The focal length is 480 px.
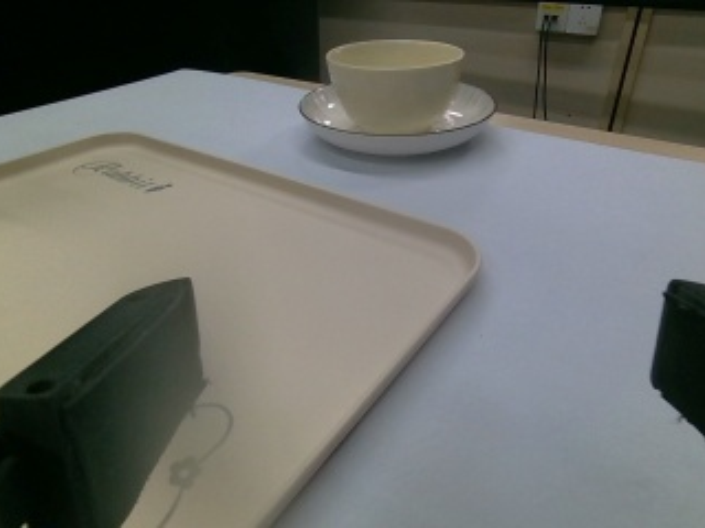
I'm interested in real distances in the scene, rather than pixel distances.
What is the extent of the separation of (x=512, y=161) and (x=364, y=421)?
0.908 feet

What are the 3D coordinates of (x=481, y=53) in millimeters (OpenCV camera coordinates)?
(415, -675, 1508)

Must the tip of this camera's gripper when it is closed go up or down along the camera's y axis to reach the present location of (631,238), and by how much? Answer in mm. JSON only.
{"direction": "up", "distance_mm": 22}

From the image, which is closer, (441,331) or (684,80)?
(441,331)

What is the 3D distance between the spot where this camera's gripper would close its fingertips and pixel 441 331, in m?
0.126

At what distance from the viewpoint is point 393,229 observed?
0.980 feet

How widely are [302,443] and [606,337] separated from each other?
14.9 cm

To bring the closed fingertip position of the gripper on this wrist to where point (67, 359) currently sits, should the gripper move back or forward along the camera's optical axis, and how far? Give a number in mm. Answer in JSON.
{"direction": "back", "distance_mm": 47}

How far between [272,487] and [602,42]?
5.006ft

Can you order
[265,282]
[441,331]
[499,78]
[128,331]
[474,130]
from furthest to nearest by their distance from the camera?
[499,78] → [474,130] → [265,282] → [441,331] → [128,331]

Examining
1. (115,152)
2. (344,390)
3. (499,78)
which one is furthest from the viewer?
(499,78)

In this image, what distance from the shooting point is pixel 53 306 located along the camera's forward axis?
0.260 meters

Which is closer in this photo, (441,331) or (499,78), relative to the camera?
(441,331)

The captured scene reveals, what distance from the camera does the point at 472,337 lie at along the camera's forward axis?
227 millimetres

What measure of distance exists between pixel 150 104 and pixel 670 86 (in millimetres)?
1347

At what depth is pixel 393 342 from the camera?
0.737ft

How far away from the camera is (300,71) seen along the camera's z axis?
4.876 ft

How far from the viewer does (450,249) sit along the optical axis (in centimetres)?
27.6

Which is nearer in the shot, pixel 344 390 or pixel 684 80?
pixel 344 390

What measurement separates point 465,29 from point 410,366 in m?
1.549

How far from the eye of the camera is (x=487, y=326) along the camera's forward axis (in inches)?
9.16

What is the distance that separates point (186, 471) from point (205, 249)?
14.9 cm

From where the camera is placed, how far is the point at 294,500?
167 millimetres

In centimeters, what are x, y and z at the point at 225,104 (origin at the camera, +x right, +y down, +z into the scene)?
(-14.4, -18.4, 56.0)

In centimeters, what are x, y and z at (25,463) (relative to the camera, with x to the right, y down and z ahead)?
(-3.9, 2.4, 5.9)

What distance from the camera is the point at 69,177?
39.4 centimetres

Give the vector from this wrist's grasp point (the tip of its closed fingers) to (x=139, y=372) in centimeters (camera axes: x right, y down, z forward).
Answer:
(-4.6, 0.9, -4.1)
